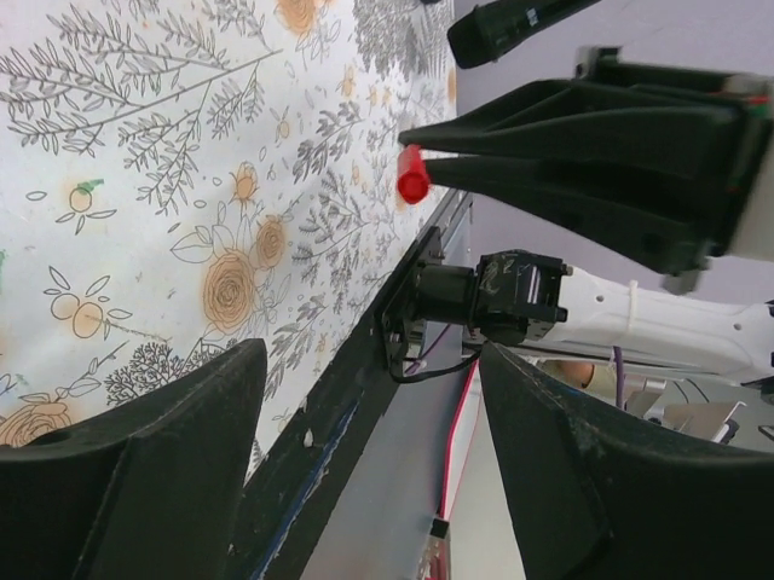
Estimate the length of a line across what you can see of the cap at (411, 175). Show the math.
Actual span ≈ 1.2 cm
Endpoints: (397, 175), (428, 175)
Apparent span = 428 - 397 = 31 px
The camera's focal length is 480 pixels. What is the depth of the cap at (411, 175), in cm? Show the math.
Depth = focal length · actual span / apparent span = 480 · 1.2 / 31 = 18.6 cm
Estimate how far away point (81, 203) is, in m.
0.160
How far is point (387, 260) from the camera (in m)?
0.444
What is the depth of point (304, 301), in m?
0.307
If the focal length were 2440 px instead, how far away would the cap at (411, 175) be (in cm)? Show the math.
Depth = focal length · actual span / apparent span = 2440 · 1.2 / 31 = 94.5 cm
